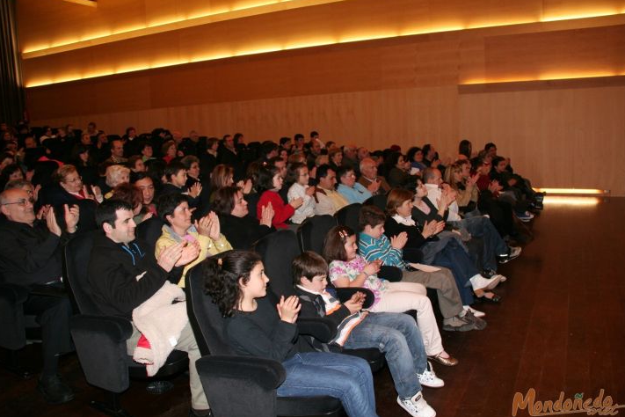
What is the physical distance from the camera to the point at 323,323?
2.93m

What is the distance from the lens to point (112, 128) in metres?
15.7

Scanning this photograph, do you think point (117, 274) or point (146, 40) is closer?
point (117, 274)

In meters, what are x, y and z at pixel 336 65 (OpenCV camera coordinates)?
(0.52, -3.10, 12.58)

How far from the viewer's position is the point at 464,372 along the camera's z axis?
369 cm

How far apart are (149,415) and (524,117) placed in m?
9.95

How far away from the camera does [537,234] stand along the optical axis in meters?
7.50

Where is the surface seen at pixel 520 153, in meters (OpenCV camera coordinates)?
(4.09, -1.08, 11.40)

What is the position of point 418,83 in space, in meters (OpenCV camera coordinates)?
(2.19, -2.59, 11.96)

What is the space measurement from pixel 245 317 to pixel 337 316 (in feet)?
2.24

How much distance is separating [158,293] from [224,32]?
459 inches

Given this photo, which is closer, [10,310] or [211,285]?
[211,285]

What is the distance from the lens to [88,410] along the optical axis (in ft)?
11.0

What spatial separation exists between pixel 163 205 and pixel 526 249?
479cm

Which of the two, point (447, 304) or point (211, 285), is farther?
point (447, 304)

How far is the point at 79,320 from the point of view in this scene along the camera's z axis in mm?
2984

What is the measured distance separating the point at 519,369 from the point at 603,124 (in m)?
8.64

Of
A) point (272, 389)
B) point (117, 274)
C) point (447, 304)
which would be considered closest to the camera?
point (272, 389)

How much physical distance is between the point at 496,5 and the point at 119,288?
33.4ft

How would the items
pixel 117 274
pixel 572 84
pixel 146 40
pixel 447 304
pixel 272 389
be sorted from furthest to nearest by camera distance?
pixel 146 40 → pixel 572 84 → pixel 447 304 → pixel 117 274 → pixel 272 389

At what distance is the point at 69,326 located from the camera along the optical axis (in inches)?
137

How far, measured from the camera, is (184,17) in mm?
14295

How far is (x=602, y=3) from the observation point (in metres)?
10.5
